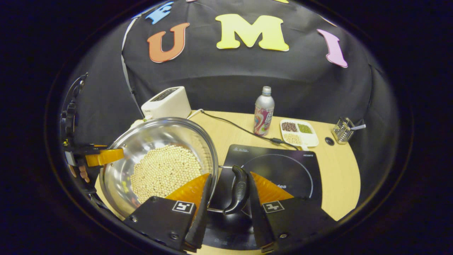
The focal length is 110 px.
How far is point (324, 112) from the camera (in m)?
0.506
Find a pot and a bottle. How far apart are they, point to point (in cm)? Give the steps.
Pot: at (159, 138), depth: about 24.2 cm
Bottle: at (263, 111), depth: about 35.9 cm
Difference across the image: about 29.9 cm
Depth difference = 35.9 - 24.2 = 11.7 cm
Straight-line distance = sqrt(difference across the image^2 + depth difference^2) = sqrt(29.9^2 + 11.7^2) = 32.1 cm
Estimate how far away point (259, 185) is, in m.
0.105
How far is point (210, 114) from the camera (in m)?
0.573
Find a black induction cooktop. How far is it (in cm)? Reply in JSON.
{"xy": [286, 170], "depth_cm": 24.8}
